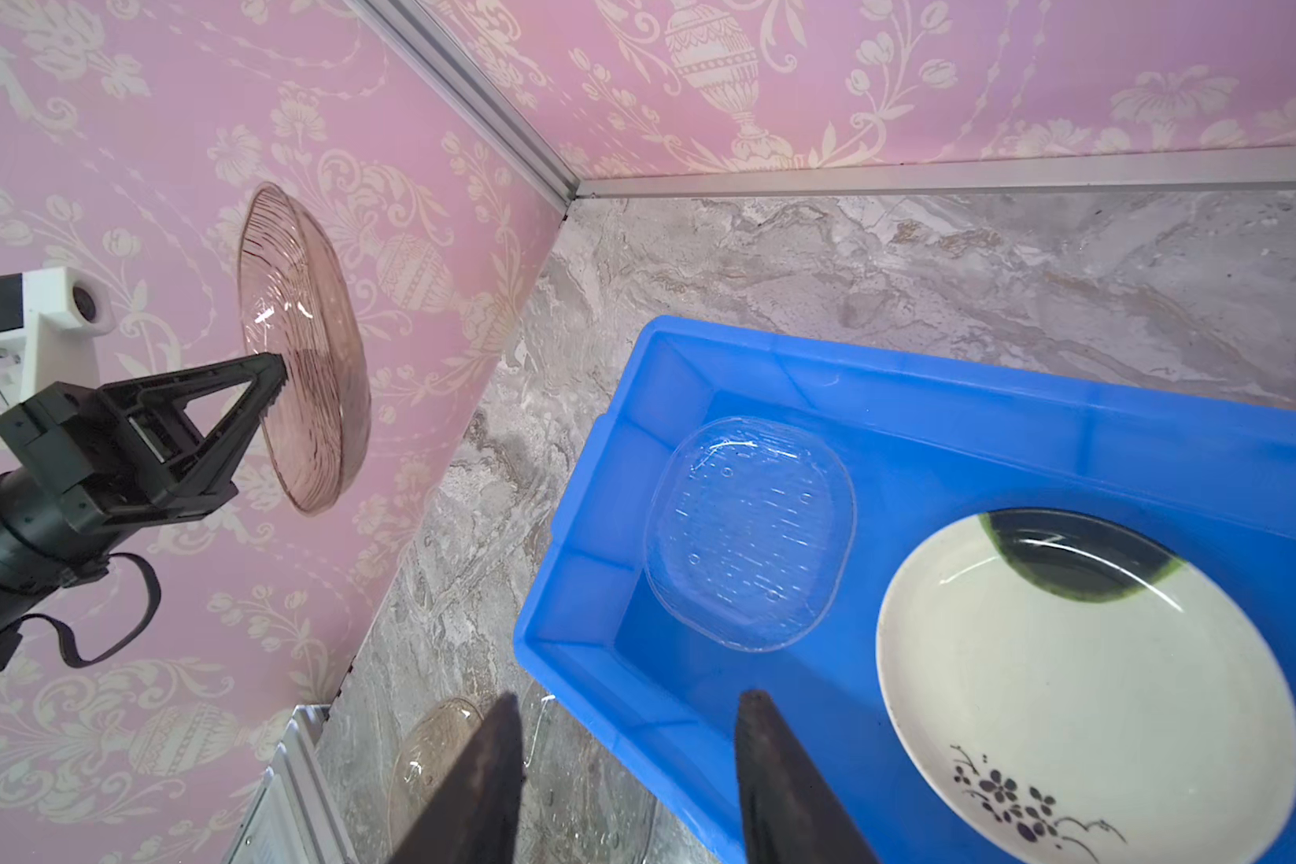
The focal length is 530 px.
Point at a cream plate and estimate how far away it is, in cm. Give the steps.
Pixel: (1087, 691)
Endpoints: (1000, 846), (1176, 558)
Size in the image = √((1176 − 1000)² + (846 − 558)²) = 338 px
Actual size ≈ 14.7 cm
Depth = focal length × actual size / size in the image = 530 × 14.7 / 338 = 23.1 cm
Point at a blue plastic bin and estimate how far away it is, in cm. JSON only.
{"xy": [1249, 484], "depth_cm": 21.4}
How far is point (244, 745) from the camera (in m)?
0.64
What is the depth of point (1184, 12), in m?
0.26
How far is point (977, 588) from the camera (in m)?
0.29
